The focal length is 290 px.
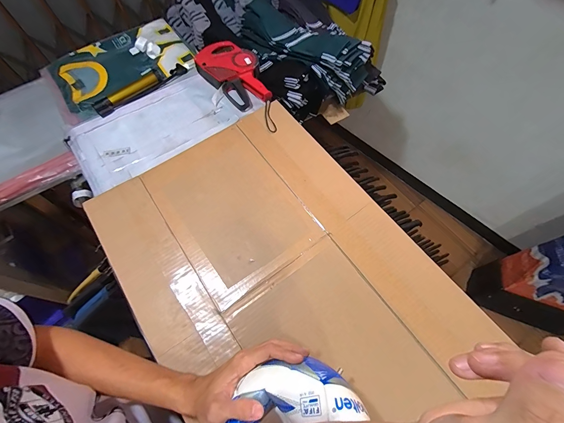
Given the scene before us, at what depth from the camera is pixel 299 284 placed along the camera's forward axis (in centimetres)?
54.2

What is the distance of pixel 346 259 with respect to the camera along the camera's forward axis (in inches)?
21.82

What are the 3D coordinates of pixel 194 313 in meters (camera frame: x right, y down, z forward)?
(-0.161, 0.187, 0.526)

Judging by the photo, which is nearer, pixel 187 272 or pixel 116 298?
pixel 187 272

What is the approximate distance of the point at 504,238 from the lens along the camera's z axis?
1596 mm

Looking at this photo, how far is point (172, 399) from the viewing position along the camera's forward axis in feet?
1.254

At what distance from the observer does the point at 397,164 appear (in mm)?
1827

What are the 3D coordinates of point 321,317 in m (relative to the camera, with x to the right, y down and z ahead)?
(0.071, 0.193, 0.519)

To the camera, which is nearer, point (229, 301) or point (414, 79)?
point (229, 301)

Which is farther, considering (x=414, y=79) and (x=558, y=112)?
(x=414, y=79)

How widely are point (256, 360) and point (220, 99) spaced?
62.1 centimetres

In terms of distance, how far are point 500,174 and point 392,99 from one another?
2.238 feet

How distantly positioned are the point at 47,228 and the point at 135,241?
83.5 cm

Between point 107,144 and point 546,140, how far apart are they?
5.650 feet

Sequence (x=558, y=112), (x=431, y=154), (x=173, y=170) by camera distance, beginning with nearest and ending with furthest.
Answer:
1. (x=173, y=170)
2. (x=558, y=112)
3. (x=431, y=154)

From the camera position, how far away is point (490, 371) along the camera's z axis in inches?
5.70

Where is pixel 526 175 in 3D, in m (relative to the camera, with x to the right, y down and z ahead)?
(1.185, -0.173, 1.400)

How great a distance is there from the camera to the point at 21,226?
1079 millimetres

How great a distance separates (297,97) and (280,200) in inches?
12.97

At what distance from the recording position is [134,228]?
0.591m

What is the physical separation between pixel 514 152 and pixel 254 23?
136.1 cm

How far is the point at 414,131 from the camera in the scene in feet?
5.470

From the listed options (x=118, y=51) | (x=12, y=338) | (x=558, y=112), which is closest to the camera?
(x=12, y=338)
